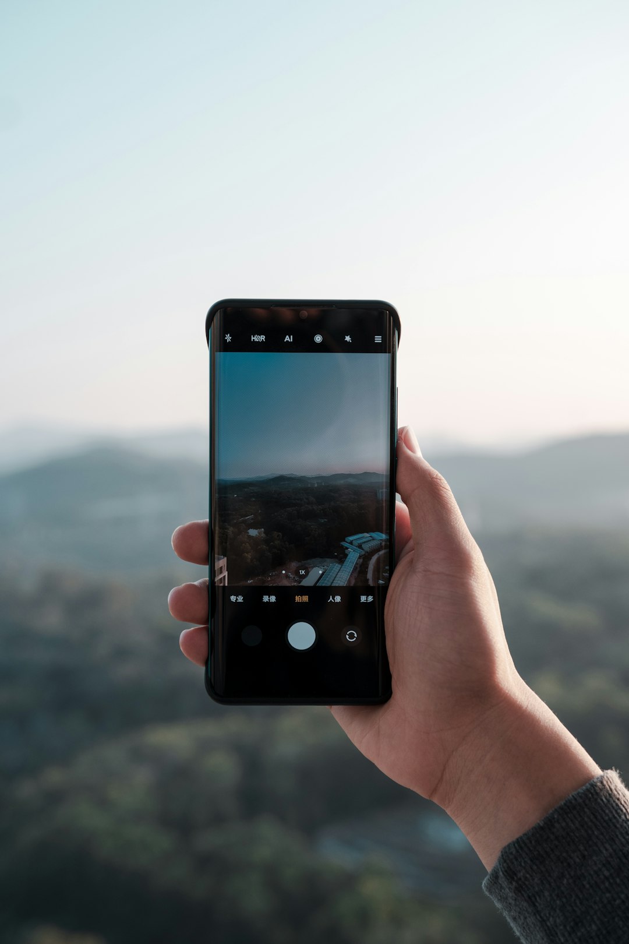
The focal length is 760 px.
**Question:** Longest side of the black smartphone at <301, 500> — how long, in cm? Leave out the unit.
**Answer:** 16.0

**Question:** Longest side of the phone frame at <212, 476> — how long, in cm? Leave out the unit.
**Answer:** 16.1

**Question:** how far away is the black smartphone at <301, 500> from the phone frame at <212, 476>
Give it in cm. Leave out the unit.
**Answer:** 3.7

